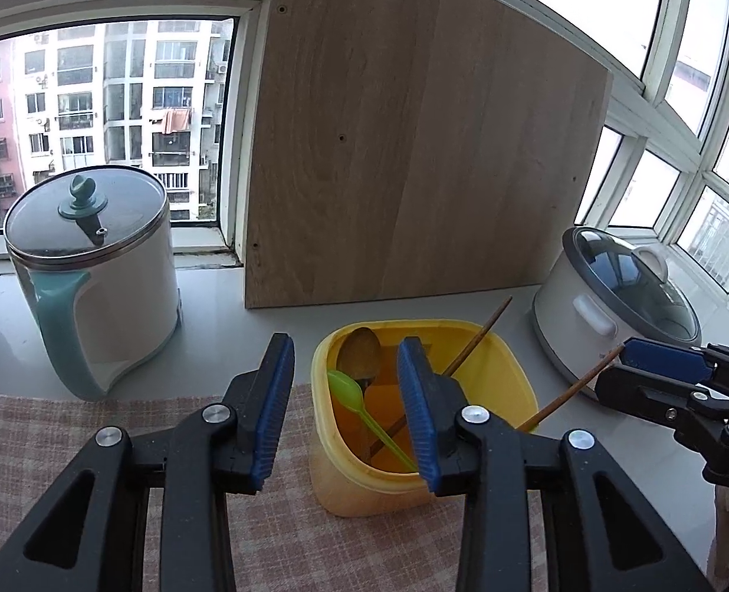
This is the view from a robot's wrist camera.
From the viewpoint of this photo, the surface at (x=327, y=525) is 0.256 meters away.
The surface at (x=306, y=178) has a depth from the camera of 0.353 meters.
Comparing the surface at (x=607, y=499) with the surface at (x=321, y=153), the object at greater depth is the surface at (x=321, y=153).
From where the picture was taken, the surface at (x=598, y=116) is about 0.460 meters away.
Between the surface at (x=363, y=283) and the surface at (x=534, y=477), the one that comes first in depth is the surface at (x=534, y=477).
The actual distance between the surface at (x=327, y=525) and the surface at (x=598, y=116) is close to 0.669 meters.
